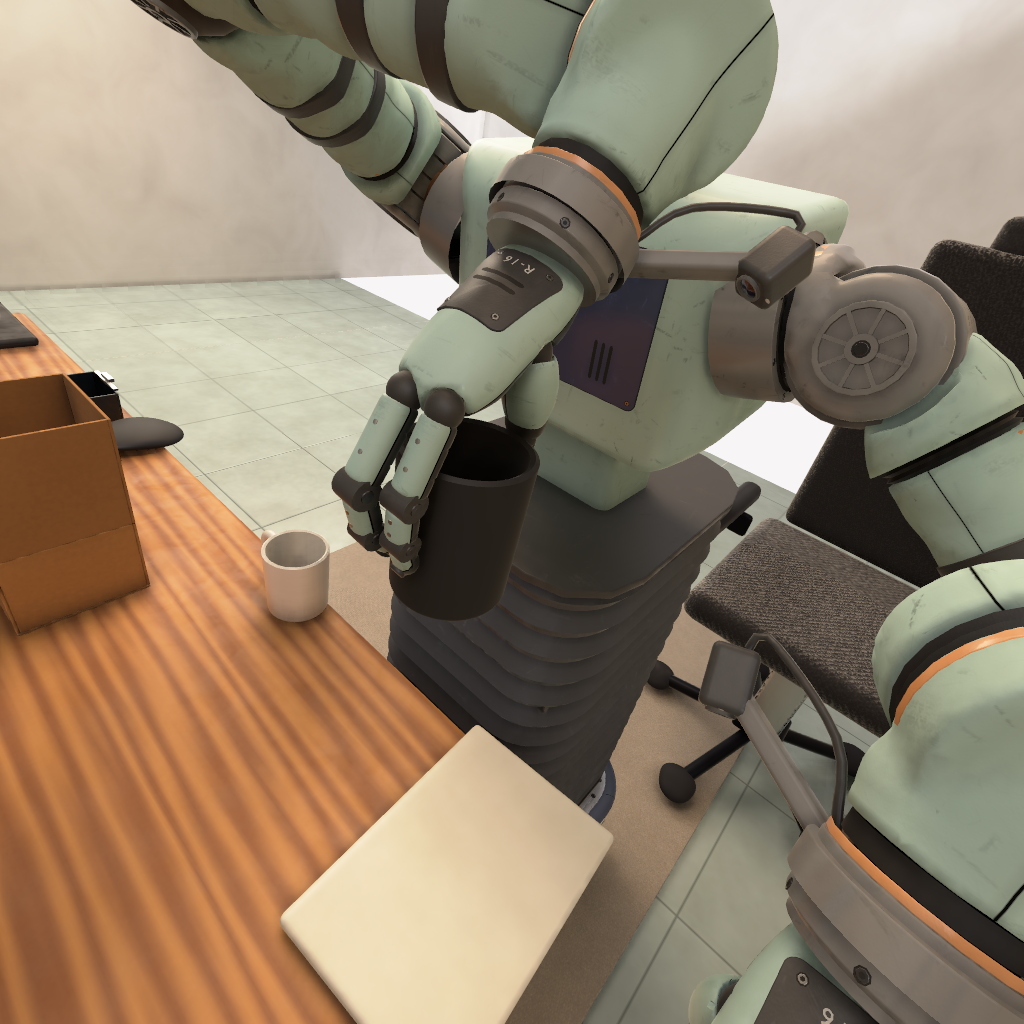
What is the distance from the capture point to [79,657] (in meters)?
0.544

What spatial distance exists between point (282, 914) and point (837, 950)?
39.1cm

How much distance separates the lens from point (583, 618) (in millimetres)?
549

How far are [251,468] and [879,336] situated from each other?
7.204ft

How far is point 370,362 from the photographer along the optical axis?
327.0 cm

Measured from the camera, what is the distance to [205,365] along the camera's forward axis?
2.838m

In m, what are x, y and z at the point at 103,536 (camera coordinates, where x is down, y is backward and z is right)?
(0.025, -0.565, -0.414)

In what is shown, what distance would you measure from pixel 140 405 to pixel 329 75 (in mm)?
2499

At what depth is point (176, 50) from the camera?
321.1 centimetres

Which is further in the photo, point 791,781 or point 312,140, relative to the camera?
point 312,140

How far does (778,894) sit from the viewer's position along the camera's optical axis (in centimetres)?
120.1

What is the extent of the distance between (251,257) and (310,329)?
107.4cm

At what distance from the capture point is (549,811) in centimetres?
48.8

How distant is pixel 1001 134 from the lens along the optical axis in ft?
9.797

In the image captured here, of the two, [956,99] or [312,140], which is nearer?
[312,140]

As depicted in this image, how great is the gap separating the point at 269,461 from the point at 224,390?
69.7cm

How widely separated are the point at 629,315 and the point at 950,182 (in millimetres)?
4015

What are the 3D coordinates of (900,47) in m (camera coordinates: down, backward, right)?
(-2.608, -3.129, 2.182)

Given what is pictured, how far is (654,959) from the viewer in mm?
1061

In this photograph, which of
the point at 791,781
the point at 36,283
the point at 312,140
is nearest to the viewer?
the point at 791,781

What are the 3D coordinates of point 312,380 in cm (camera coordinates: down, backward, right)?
(-69.0, -292.1, -104.6)

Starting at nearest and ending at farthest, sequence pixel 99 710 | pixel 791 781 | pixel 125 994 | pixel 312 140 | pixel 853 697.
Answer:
pixel 791 781 → pixel 125 994 → pixel 312 140 → pixel 99 710 → pixel 853 697

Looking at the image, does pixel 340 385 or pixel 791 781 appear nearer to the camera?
pixel 791 781
